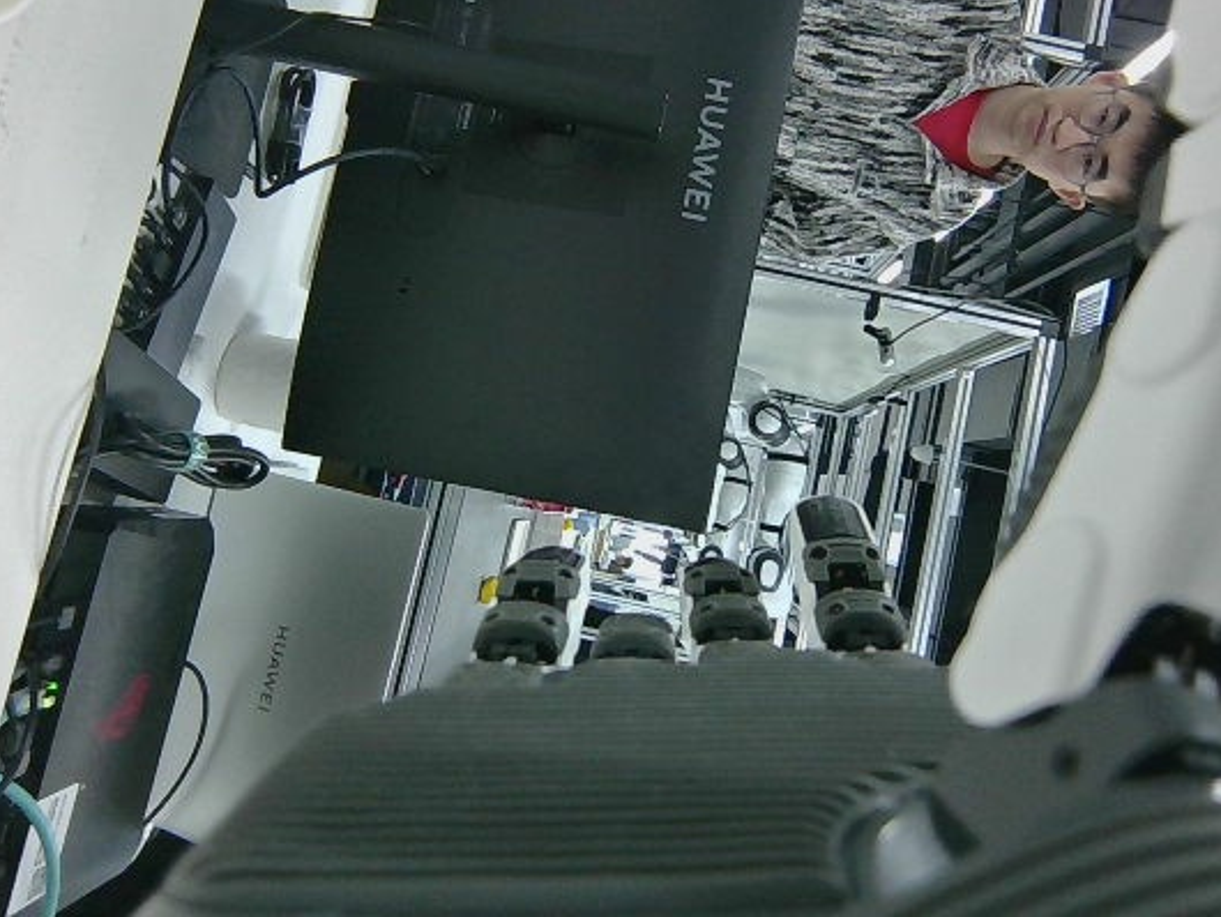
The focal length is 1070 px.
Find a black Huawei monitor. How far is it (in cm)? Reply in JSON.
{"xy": [526, 319], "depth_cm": 75.2}
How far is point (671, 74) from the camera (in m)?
0.77
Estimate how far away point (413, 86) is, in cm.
70.7
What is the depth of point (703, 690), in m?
0.13
